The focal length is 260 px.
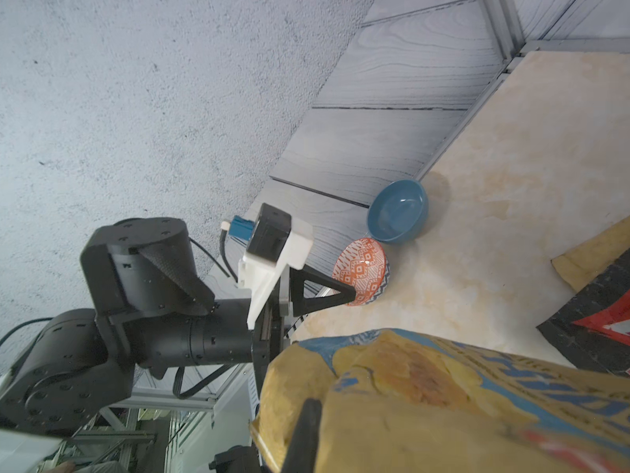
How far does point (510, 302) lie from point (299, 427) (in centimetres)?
33.8

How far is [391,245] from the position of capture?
481mm

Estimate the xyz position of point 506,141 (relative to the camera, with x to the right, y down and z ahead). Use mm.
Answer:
(289, -132, 396)

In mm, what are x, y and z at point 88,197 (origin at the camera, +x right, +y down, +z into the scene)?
(-347, -54, 422)

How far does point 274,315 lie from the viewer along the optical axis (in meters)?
0.225

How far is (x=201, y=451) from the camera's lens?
69.0 cm

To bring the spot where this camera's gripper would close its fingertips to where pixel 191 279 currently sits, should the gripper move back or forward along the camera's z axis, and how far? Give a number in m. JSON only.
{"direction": "forward", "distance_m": 0.116}

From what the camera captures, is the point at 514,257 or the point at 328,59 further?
the point at 328,59

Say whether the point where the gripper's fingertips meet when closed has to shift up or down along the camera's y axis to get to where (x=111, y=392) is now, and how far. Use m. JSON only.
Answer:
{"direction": "down", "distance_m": 0.059}

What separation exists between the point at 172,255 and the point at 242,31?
34.3 centimetres

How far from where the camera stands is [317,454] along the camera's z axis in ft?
0.210

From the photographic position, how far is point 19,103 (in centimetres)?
35.1

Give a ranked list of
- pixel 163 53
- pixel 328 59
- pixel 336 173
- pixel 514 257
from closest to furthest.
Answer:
pixel 514 257 < pixel 163 53 < pixel 328 59 < pixel 336 173

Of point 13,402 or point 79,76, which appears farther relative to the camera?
point 79,76

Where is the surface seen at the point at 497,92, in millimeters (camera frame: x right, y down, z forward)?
(304, -222, 444)

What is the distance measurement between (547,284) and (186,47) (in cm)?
53.0

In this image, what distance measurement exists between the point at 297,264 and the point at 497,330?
27.2 centimetres

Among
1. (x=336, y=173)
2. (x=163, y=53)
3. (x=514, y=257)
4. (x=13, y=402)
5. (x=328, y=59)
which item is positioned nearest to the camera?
(x=13, y=402)

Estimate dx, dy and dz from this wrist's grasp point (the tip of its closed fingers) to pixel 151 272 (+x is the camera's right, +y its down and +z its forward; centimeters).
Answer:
(-12.1, -3.1, 10.1)

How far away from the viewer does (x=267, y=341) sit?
20.0 cm

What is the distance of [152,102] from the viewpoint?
394 mm

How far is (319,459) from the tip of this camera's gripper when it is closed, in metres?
0.031

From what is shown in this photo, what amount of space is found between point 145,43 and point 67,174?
206 millimetres

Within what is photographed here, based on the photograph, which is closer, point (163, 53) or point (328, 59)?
point (163, 53)

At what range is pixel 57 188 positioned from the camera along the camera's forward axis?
40.3 centimetres

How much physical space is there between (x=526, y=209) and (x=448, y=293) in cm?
14.1

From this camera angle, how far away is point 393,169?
515 millimetres
